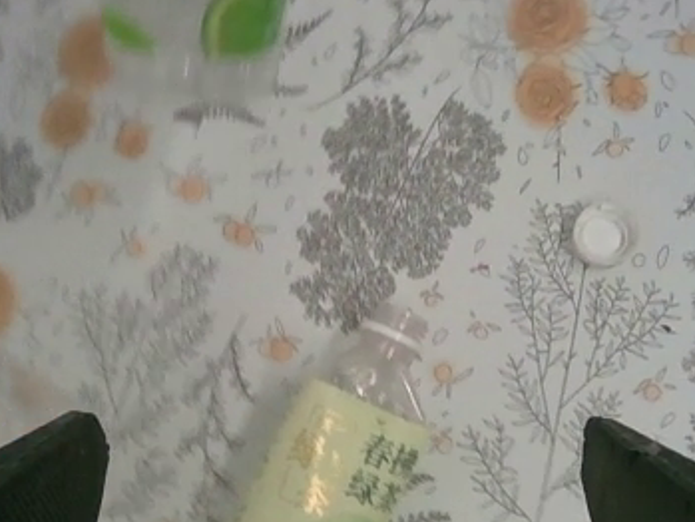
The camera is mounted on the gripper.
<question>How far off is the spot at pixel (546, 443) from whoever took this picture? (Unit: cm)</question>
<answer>36.2 cm or so.</answer>
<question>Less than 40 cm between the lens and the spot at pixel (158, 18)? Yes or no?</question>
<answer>Yes</answer>
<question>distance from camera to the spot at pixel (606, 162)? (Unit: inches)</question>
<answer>I'd estimate 15.2 in.</answer>
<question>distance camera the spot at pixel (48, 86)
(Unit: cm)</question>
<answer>Maybe 42.7 cm.</answer>
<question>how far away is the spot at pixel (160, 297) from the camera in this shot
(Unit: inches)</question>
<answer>Its depth is about 15.6 in.</answer>
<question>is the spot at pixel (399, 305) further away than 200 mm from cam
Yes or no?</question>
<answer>Yes</answer>
